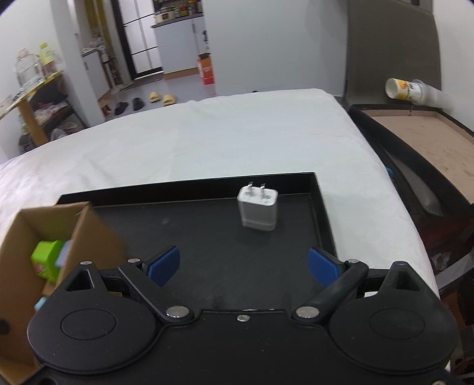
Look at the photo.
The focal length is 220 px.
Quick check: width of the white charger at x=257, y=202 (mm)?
38 mm
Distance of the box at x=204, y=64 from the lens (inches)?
69.4 in
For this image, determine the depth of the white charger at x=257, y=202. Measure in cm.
20.8 cm
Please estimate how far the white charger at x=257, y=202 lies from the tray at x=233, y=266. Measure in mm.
68 mm
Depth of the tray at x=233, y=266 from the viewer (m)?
0.210 m
